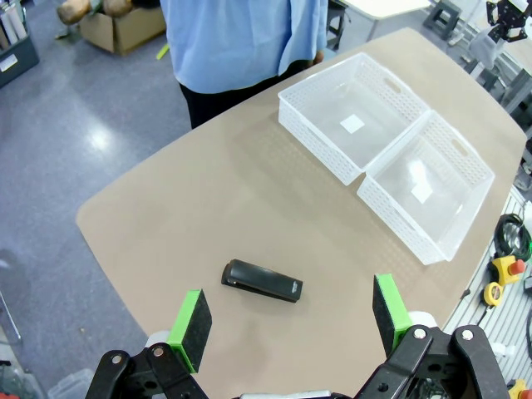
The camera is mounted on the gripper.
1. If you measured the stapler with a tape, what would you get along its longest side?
~11.6 cm
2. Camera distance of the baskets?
~54.4 cm
